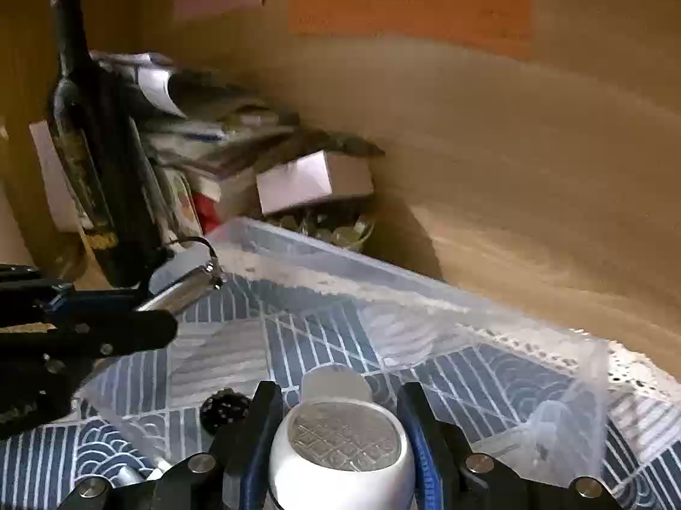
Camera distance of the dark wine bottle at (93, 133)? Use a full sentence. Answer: The dark wine bottle at (93, 133) sits 0.23 meters from the camera.
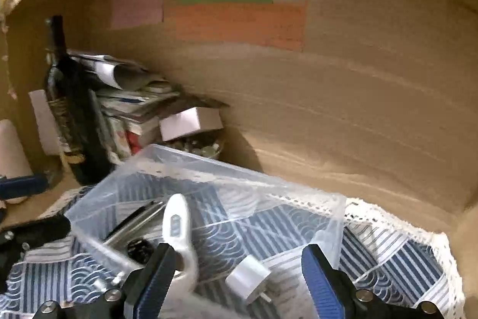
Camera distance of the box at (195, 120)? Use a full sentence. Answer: The box at (195, 120) sits 0.32 meters from the camera.
